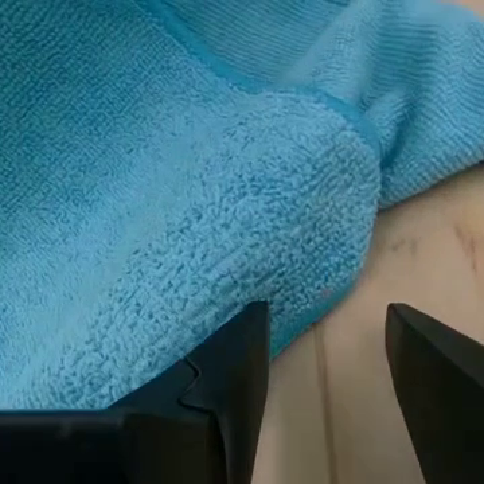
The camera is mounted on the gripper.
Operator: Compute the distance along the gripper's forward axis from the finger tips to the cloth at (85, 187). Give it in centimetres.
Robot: 5.1 cm.
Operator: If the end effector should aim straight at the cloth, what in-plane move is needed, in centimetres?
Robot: 8.2 cm left, 2.3 cm up.
